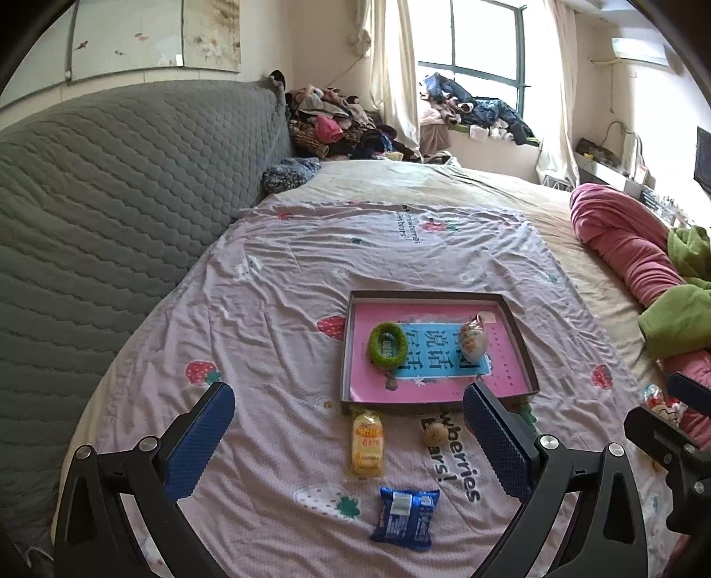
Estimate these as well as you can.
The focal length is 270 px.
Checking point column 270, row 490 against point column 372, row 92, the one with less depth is point column 270, row 490.
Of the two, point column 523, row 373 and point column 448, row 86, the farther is point column 448, row 86.
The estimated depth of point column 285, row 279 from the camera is 567 millimetres.
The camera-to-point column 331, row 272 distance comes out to 575 millimetres.
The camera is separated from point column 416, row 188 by 1055 millimetres.
